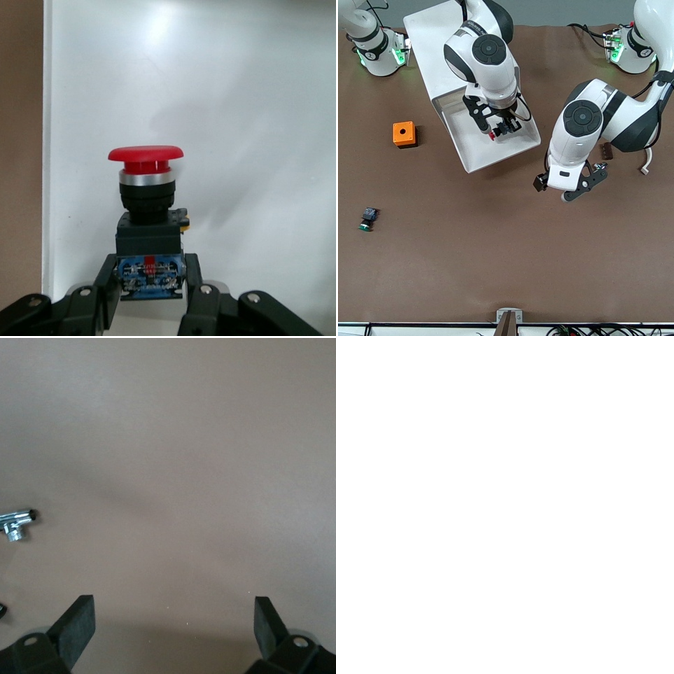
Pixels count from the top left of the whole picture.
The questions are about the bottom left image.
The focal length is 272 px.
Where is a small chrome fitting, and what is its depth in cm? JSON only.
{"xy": [10, 524], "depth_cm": 33.6}
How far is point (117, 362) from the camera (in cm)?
32.6
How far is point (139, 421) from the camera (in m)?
0.34
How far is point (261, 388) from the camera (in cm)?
33.0
